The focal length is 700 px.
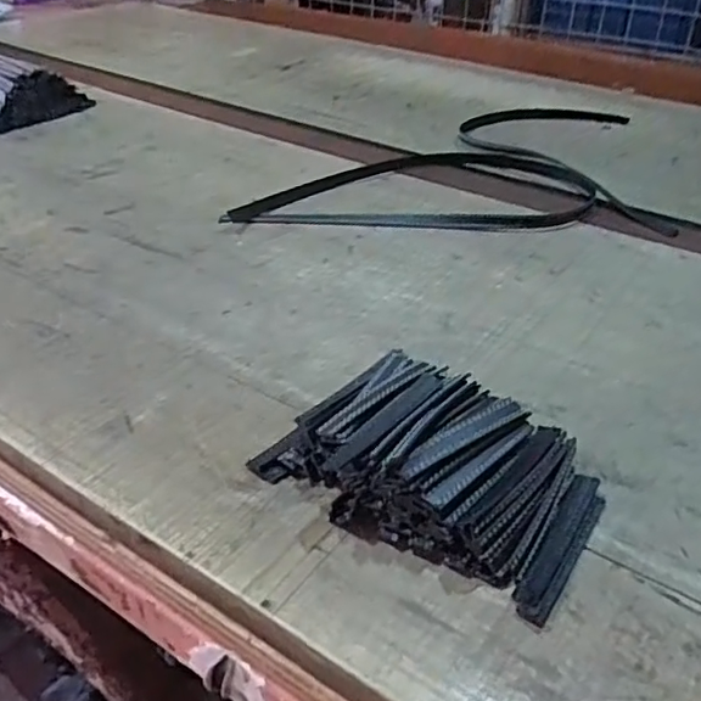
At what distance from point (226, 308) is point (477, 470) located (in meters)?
0.263

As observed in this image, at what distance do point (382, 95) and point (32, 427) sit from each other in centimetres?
80.5

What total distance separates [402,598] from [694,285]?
0.398 m

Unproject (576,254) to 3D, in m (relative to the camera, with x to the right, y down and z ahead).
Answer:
(0.205, -0.087, 0.633)

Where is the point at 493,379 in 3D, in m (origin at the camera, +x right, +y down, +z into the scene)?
(0.098, 0.020, 0.478)

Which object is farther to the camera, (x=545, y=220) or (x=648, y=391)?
(x=545, y=220)

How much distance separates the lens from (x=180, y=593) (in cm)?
35.8

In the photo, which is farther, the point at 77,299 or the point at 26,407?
the point at 77,299

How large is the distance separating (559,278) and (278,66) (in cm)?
75.6

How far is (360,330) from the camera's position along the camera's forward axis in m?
0.517

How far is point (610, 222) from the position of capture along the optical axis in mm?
696

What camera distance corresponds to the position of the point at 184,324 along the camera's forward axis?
1.712ft

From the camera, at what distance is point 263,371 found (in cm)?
47.3

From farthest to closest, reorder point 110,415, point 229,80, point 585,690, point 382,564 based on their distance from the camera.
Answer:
point 229,80, point 110,415, point 382,564, point 585,690

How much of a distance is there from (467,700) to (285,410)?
20.5cm

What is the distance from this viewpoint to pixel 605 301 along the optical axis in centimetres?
56.4

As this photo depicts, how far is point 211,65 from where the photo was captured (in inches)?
44.52

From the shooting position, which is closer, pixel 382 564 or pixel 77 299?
pixel 382 564

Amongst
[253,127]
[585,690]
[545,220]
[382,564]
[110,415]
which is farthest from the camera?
[253,127]

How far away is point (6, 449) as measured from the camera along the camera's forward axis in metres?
0.412

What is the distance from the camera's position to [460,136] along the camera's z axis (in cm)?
89.7

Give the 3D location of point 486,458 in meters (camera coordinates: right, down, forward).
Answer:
(0.072, 0.057, 0.368)

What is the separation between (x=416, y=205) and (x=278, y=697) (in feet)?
1.631
